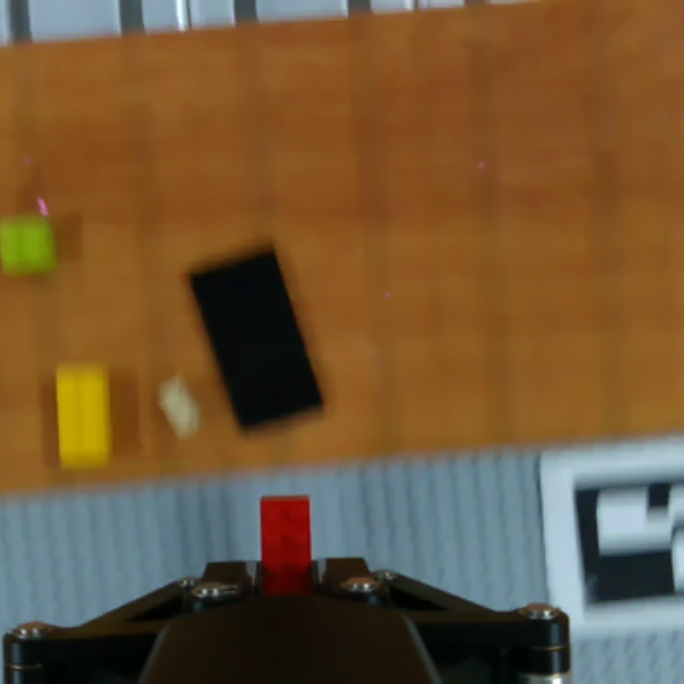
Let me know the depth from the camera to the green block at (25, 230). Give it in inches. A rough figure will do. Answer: It's roughly 12 in from the lens.
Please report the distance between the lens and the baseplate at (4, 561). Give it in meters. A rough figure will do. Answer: 0.31 m, roughly.
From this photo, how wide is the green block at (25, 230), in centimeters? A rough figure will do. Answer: Approximately 2 cm.
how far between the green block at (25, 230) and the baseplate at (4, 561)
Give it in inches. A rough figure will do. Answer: Somewhere around 5 in.
